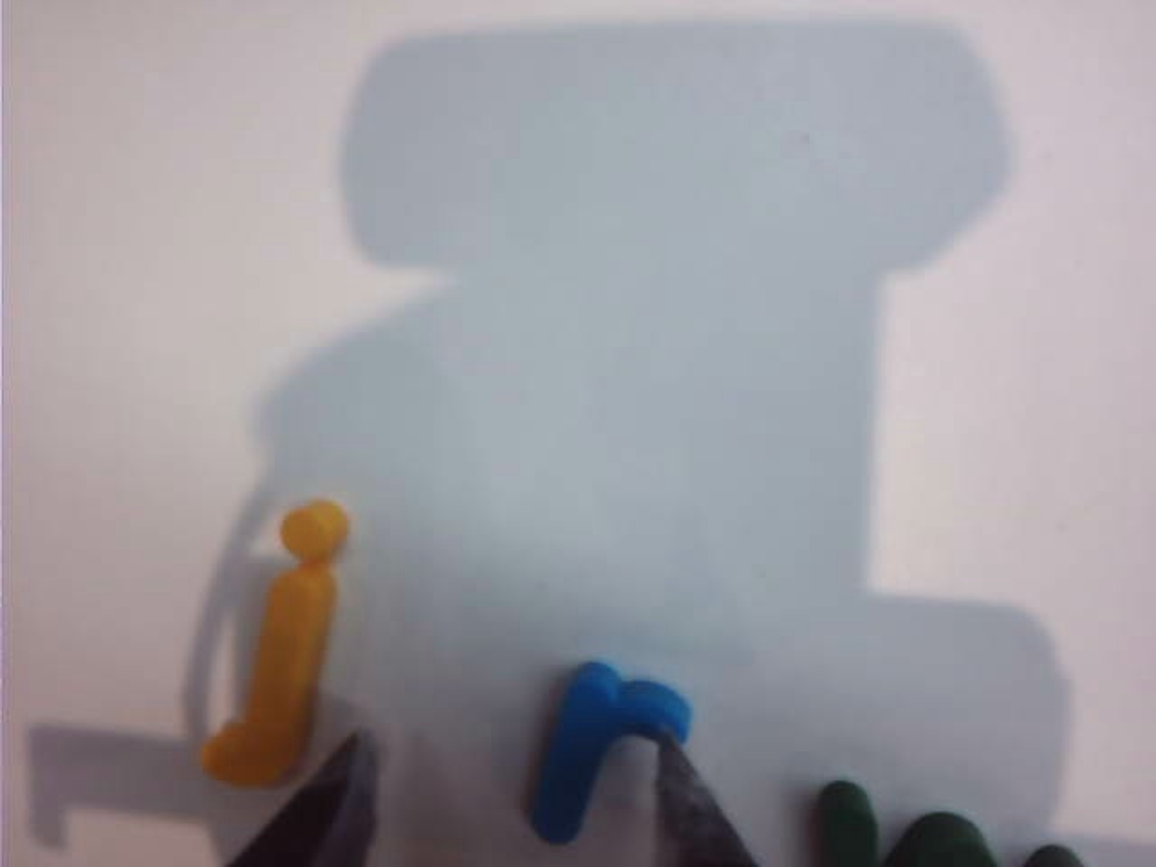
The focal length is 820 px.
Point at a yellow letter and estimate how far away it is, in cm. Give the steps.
Position in the image: (289, 651)
Edges: (240, 786), (339, 507)
Size in pixels = √((339 − 240)² + (786 − 507)²) = 296 px
True size ≈ 4.1 cm
Depth = focal length × true size ÷ size in pixels = 820 × 4.1 ÷ 296 = 11.4 cm
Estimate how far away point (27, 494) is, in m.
0.120
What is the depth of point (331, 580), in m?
0.112
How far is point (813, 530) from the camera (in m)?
0.103
